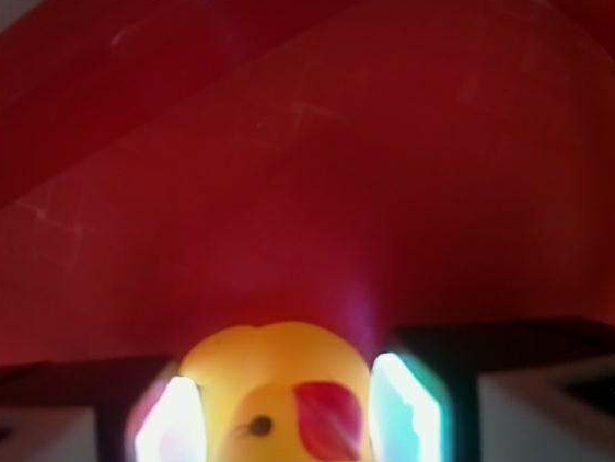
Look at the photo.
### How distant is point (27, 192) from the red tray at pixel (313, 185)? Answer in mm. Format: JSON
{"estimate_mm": 60}

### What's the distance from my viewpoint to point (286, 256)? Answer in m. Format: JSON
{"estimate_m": 0.071}

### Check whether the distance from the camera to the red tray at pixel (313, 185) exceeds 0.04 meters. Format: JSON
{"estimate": true}

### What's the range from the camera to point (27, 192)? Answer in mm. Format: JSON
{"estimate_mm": 70}

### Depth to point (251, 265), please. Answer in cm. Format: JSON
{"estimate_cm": 7.2}

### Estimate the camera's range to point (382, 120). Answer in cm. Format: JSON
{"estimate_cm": 6.9}

